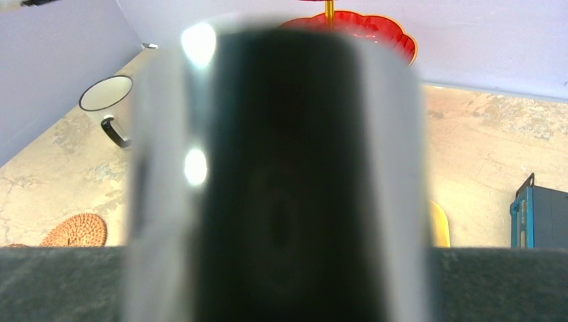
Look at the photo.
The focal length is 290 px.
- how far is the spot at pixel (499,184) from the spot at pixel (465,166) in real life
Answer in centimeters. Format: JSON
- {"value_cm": 4.3}
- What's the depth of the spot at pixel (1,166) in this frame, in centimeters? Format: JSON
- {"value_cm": 55.7}
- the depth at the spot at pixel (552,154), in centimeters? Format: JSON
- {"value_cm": 37.7}
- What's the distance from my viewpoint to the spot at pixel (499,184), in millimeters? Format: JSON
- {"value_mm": 363}
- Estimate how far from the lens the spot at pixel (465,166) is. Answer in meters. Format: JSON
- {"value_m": 0.386}
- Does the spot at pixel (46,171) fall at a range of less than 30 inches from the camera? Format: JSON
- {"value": true}
